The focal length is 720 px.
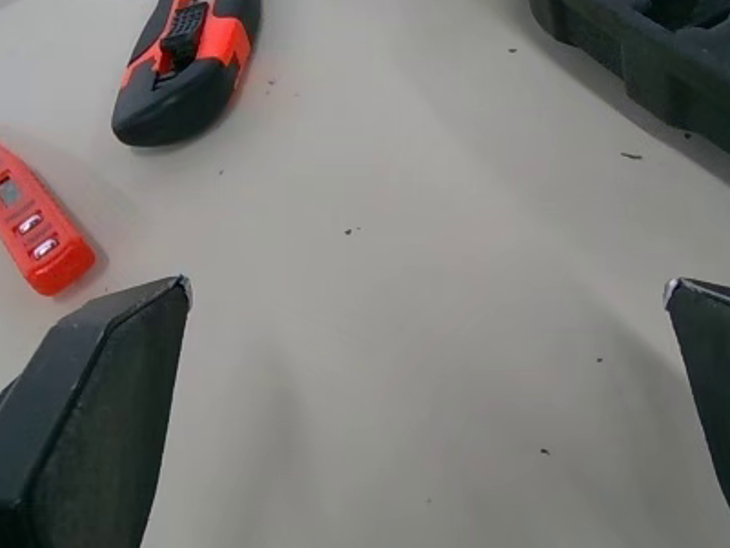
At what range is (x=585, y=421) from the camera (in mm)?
125

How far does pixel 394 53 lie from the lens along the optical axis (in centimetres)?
20.7

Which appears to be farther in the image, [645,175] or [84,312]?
[645,175]

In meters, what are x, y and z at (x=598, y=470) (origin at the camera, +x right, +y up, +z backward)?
(0.039, -0.033, -0.120)

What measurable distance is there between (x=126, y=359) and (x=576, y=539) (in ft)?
0.255

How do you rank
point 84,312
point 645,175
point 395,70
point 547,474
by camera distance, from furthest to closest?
point 395,70 > point 645,175 > point 547,474 > point 84,312

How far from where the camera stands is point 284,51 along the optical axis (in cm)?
22.5

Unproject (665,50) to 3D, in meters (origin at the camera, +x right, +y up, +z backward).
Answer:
(0.061, 0.046, -0.143)

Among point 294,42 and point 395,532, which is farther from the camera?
point 294,42

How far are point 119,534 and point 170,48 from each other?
0.576ft

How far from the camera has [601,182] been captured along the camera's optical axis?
158 millimetres

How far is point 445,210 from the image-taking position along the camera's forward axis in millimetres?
165

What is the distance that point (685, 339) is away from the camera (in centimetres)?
9.8

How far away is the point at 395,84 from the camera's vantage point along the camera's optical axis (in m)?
0.198

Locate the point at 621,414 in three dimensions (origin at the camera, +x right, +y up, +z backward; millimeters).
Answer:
(45, -24, -124)

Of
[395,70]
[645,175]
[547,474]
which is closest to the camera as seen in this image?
[547,474]

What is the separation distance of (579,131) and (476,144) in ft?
0.081

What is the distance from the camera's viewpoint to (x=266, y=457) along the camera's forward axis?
0.136 metres

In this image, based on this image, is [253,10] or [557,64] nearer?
[557,64]

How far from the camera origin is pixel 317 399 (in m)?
0.142

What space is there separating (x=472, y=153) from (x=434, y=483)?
0.270ft

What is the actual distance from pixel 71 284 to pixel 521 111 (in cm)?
12.4

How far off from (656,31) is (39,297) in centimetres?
16.1
